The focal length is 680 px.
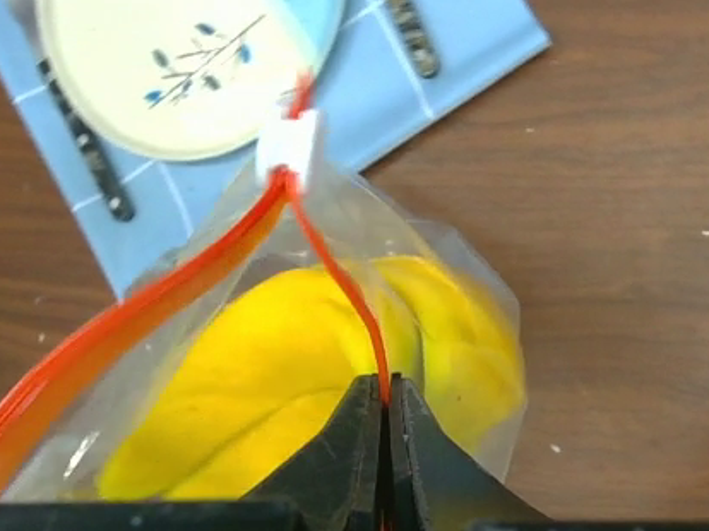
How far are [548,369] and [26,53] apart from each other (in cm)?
38.7

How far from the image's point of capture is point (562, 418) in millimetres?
362

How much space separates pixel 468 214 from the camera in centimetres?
37.5

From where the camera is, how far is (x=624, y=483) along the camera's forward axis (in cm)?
35.2

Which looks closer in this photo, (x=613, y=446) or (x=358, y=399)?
(x=358, y=399)

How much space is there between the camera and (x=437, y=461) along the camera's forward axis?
3.61 inches

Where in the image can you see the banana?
(295, 375)

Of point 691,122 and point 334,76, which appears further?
point 334,76

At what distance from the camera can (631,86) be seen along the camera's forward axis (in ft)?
1.132

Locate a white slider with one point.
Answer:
(288, 148)

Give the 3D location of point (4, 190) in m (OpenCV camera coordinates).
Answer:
(-0.242, -0.051, 0.481)

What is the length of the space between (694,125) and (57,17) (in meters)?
0.386

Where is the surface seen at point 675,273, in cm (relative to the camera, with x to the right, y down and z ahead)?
(16.7, 0.4, 34.0)

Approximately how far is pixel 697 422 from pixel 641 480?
0.044 metres

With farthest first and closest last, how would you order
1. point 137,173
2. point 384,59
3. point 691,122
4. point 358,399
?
point 137,173
point 384,59
point 691,122
point 358,399

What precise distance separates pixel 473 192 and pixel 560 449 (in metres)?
0.151

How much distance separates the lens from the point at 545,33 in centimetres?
34.4

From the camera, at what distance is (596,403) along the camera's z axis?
0.355m

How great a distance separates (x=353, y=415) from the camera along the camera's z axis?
11.4 cm
